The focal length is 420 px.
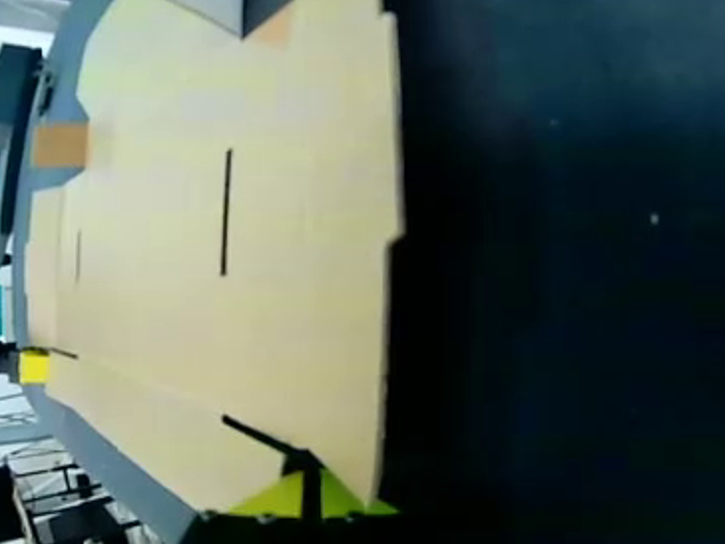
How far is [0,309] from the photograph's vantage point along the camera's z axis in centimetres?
188.2

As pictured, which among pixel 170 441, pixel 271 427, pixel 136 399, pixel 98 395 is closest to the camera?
pixel 271 427

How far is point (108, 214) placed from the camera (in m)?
0.208

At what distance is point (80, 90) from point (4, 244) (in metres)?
1.219

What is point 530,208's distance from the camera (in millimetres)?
78

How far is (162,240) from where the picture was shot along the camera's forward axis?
0.532ft

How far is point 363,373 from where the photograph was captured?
3.63 inches

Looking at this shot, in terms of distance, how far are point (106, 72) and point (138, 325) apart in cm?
20.2

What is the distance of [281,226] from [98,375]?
17.8 cm

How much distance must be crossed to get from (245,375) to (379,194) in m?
0.069

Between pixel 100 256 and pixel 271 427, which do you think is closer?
pixel 271 427

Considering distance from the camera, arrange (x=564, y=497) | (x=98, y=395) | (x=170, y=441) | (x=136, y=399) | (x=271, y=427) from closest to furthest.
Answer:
(x=564, y=497)
(x=271, y=427)
(x=170, y=441)
(x=136, y=399)
(x=98, y=395)

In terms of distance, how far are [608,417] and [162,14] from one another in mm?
272

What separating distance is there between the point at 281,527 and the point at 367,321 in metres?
0.047

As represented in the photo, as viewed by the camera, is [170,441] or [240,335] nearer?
[240,335]

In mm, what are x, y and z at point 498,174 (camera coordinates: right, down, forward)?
(29, -20, 82)

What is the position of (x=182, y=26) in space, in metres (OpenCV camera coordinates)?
(-0.087, -0.130, 0.174)

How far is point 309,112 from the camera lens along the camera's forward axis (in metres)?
0.111

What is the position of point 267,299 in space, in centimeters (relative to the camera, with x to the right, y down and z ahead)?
(-2.7, 0.8, 11.7)

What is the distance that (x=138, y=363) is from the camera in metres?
0.172

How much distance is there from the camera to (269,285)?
117 millimetres

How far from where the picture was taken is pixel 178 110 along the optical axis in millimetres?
163

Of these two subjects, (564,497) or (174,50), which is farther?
(174,50)
